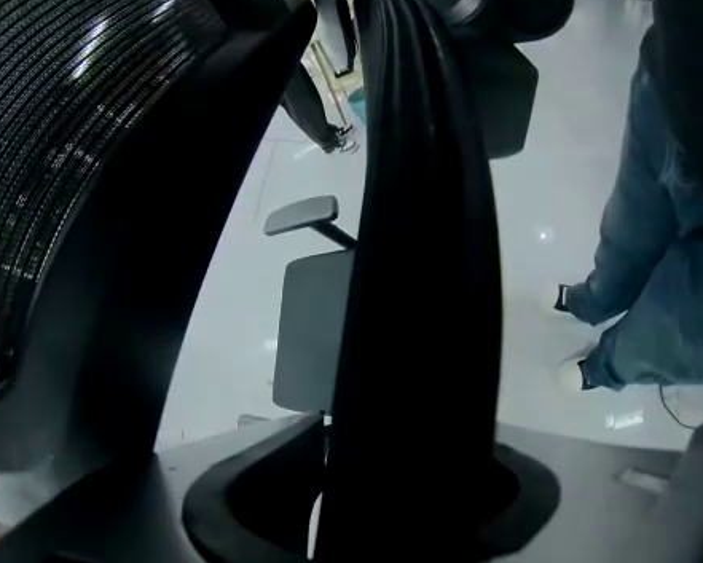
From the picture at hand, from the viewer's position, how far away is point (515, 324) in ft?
2.783

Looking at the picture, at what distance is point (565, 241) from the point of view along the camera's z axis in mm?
829

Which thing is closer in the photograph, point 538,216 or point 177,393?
point 538,216

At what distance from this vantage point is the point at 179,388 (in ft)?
5.803

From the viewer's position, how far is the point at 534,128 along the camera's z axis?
3.463ft

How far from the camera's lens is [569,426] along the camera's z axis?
610 millimetres

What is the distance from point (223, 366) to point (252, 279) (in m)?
0.656

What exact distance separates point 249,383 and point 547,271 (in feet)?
5.662

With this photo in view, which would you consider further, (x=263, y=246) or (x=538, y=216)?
(x=263, y=246)

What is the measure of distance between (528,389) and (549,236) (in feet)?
2.191

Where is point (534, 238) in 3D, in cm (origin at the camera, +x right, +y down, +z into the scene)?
(81.3, -20.1, 90.2)

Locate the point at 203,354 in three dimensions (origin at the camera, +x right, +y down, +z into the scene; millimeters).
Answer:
(-1196, 577, 1725)

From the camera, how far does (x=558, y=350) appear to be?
73.3cm

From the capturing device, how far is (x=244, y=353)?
1.502 meters

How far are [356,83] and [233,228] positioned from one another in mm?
1609

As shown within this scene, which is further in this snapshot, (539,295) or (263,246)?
(263,246)

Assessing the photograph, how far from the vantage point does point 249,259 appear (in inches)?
69.56

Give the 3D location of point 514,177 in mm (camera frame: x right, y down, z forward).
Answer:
(824, -543, 1033)

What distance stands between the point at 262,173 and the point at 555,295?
2249 millimetres

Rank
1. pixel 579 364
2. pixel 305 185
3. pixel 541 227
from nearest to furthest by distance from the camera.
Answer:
pixel 579 364, pixel 541 227, pixel 305 185

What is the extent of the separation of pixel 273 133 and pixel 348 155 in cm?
102.5

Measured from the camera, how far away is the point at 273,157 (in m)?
1.992

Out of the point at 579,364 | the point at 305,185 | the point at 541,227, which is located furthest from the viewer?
the point at 305,185
